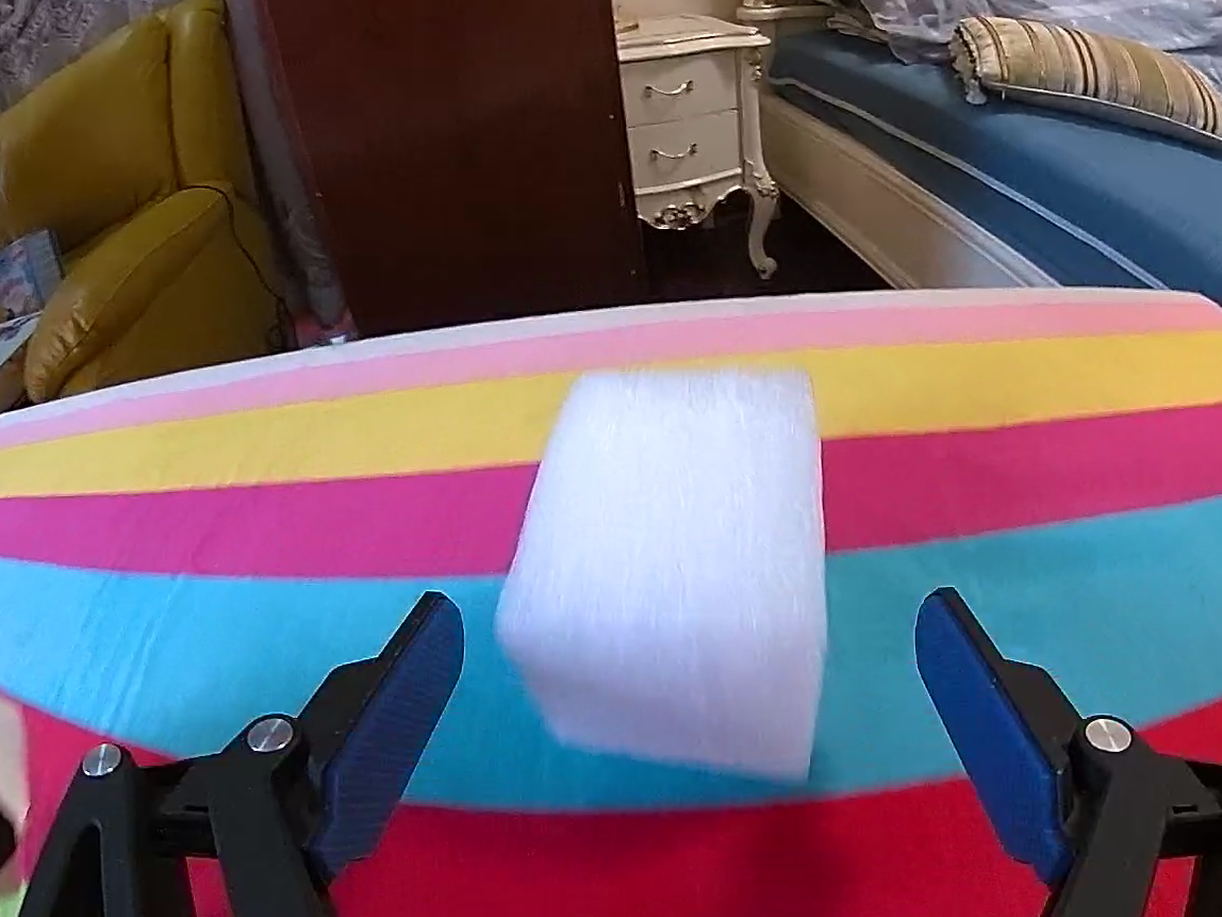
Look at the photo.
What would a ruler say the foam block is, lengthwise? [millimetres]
close to 80 mm
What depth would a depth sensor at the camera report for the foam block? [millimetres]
Estimated at 98 mm.
